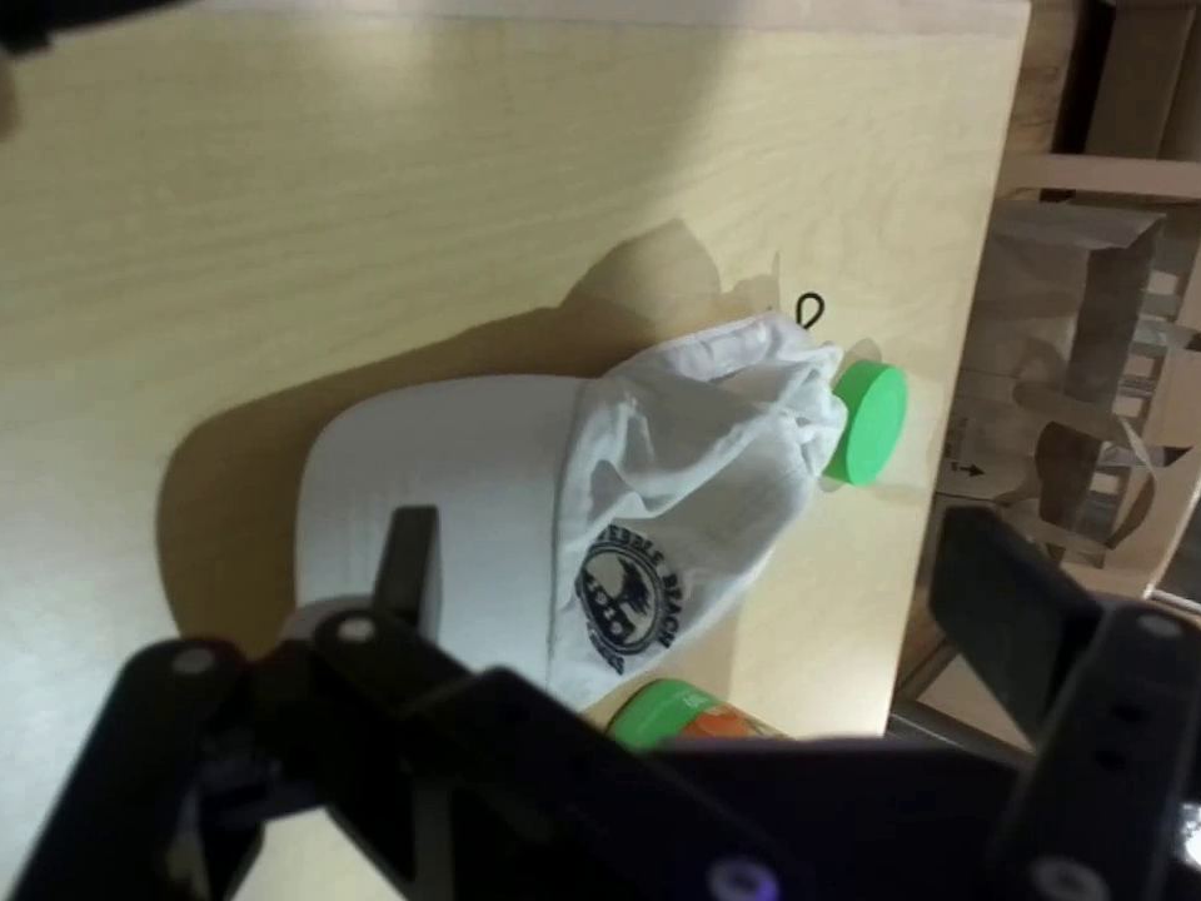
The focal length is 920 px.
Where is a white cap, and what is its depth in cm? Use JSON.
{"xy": [618, 486], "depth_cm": 28.8}
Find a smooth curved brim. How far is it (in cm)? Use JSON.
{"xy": [457, 446], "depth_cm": 25.9}
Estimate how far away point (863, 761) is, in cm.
9.5
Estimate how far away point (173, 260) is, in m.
0.212
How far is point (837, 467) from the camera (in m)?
0.499
